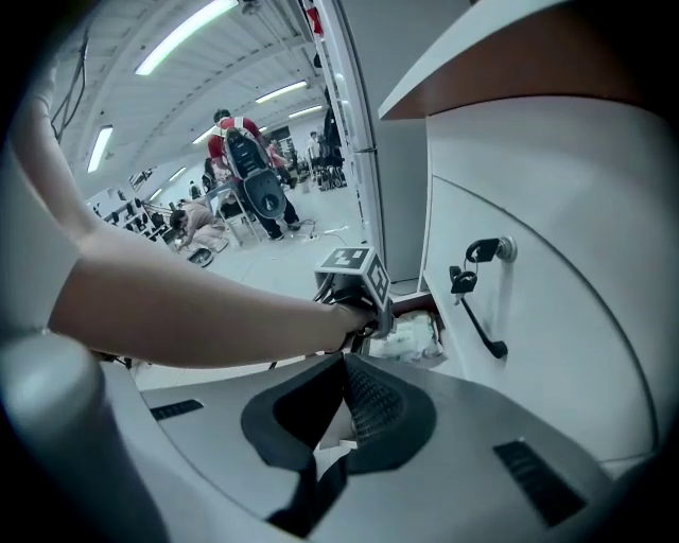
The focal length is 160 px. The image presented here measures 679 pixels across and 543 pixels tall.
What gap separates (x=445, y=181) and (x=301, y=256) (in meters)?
1.33

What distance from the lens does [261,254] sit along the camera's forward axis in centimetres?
162.4

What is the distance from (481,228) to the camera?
11.7 centimetres

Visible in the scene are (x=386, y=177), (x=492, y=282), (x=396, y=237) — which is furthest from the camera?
(x=396, y=237)

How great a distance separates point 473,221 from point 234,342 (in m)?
0.23

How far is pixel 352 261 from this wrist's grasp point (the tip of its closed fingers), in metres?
0.11

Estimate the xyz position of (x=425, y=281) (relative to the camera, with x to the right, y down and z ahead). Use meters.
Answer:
(0.151, 0.017, 0.272)

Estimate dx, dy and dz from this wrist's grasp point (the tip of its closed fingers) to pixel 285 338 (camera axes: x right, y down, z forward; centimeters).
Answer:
(-4.4, 0.7, 2.7)

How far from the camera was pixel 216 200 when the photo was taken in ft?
4.66

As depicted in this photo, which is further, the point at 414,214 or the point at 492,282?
the point at 414,214

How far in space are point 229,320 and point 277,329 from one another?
4.0 centimetres

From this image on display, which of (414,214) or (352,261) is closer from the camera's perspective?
(352,261)

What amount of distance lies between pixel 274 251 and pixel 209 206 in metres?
1.08

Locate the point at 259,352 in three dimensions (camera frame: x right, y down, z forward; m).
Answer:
(-0.071, 0.068, 0.119)

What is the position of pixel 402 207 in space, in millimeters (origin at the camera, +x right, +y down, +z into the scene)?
(236, -256, 588)

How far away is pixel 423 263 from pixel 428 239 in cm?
5.2

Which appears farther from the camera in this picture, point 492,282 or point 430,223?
point 430,223

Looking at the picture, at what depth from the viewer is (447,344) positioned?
303 mm

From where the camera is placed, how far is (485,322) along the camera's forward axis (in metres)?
0.12

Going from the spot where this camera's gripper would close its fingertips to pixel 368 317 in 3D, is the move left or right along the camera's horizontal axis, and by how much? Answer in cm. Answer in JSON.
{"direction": "right", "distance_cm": 4.0}

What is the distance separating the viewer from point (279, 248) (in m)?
1.60

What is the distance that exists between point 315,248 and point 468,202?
4.476 feet

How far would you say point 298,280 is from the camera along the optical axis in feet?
3.79

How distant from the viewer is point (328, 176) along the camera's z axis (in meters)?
3.18

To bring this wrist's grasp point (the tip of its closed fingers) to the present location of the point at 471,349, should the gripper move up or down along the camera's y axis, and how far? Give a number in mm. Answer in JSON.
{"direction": "down", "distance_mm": 39}

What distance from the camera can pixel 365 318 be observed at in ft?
0.65

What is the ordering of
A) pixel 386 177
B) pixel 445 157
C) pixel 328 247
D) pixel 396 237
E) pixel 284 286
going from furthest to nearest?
pixel 328 247 > pixel 284 286 > pixel 396 237 > pixel 386 177 > pixel 445 157
